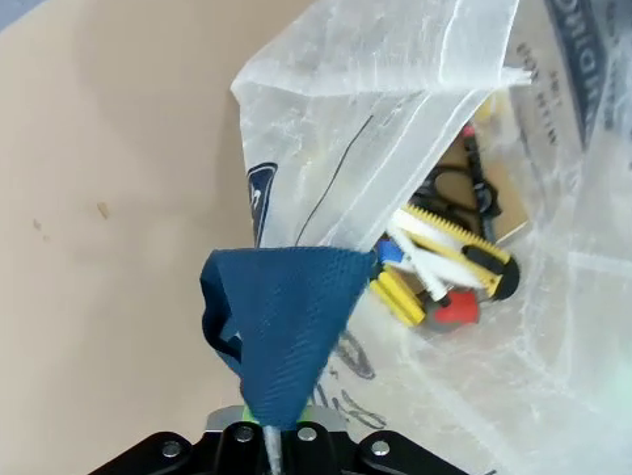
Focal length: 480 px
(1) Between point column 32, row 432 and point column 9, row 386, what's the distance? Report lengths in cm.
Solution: I'd say 4.5 cm.
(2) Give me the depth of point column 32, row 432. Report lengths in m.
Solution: The depth is 0.338 m.
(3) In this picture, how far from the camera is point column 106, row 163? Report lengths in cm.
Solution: Roughly 33.9 cm from the viewpoint.
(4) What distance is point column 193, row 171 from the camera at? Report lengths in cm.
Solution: Depth: 35.0 cm.
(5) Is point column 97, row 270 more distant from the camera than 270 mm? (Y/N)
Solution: Y
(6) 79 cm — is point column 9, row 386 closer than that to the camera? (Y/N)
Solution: Y
